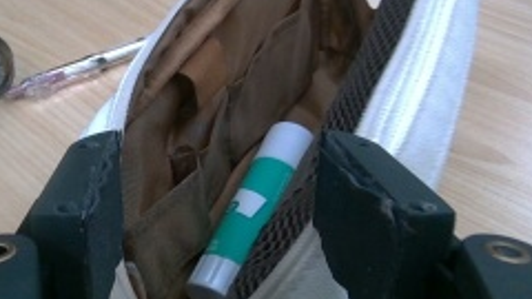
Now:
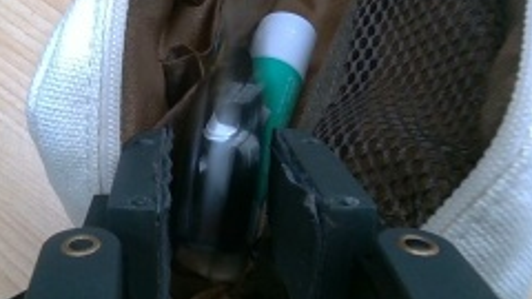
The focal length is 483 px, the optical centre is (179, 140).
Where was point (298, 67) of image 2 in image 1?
[293, 165]
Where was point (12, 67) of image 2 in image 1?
hidden
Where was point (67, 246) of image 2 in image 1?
on the gripper
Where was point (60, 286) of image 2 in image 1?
on the gripper
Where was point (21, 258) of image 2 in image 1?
out of view
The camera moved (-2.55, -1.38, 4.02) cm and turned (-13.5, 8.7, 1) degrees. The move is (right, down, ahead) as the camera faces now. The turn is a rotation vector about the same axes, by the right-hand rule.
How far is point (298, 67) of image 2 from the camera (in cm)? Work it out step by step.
In image 1: (293, 165)
Lens distortion: small
Corrected for the turn = (293, 165) rotated by (13.5, -8.7, -1) degrees = (218, 49)
Disparity in x = 218 - 298 = -80 px
Pixels from centre = 218 - 179 = 39 px
Depth = (focal length * move right - pixels from centre * move ahead) / disparity = (483 * (-2.55) - 39 * 4.02) / (-80) = (-1231.65 - 156.78) / (-80) = -1388.43 / (-80) = 17.4 cm
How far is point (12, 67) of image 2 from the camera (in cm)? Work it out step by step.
In image 1: hidden, so can't triangulate
Depth ≈ 20.6 cm
